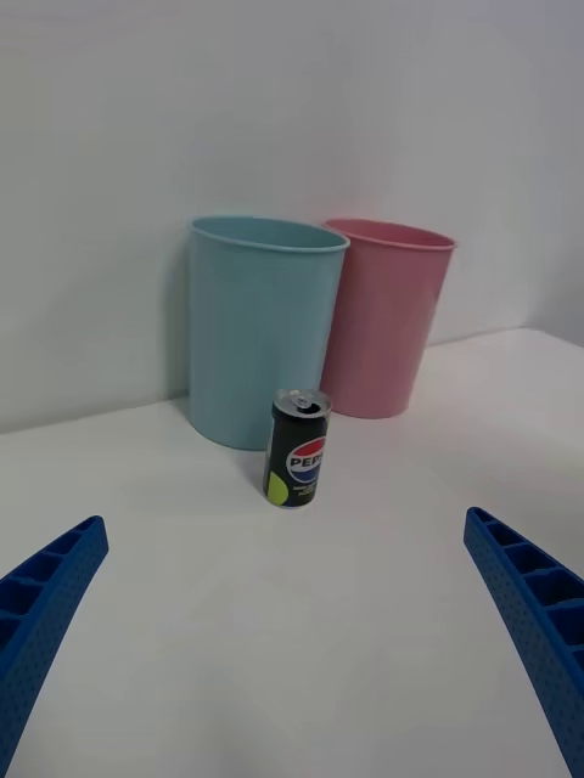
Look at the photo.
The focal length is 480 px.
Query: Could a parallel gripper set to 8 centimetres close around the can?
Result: yes
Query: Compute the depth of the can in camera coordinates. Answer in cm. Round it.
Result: 42 centimetres
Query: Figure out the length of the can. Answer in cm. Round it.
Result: 11 centimetres
